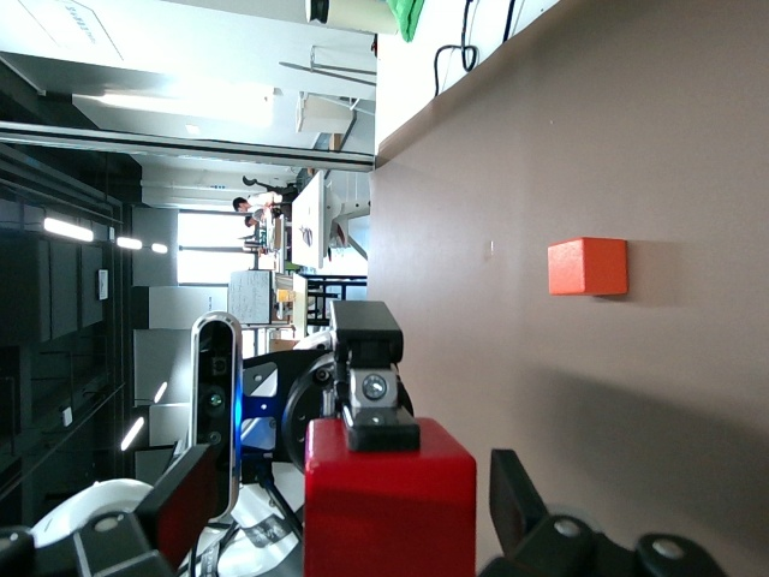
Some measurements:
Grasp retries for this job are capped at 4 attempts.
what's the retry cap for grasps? It's capped at 4 attempts.
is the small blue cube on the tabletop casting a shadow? The small cube is orange-red, not blue, and yes, it casts a shadow.
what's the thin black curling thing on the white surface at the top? a black cable
How far apart are the fingertips and the block located at x=391, y=504? Use metres. Round it. 0.02 m
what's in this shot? A sideways view of a lab or office with a brown tabletop, a small orange-red cube on it, a bigger red block near the camera and robot hardware around it.
